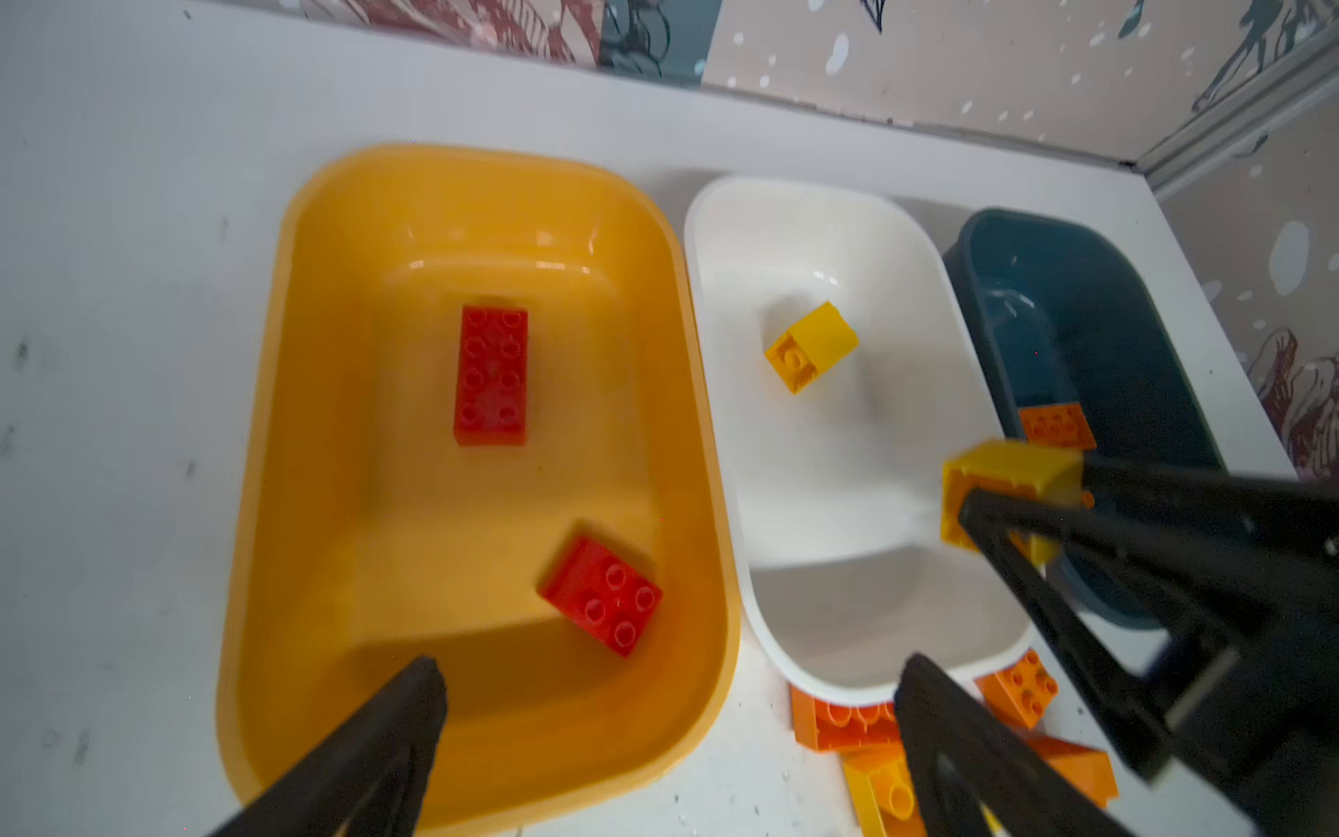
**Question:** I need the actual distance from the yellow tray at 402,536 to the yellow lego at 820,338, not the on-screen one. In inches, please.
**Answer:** It's about 9.3 inches.

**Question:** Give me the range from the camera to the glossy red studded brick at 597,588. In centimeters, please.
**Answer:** It's 21.1 centimeters away.

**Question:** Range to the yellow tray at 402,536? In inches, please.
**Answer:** 8.3 inches or so.

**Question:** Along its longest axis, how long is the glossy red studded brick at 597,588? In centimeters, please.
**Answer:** It measures roughly 4.6 centimeters.

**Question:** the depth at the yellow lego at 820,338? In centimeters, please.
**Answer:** Around 27.4 centimeters.

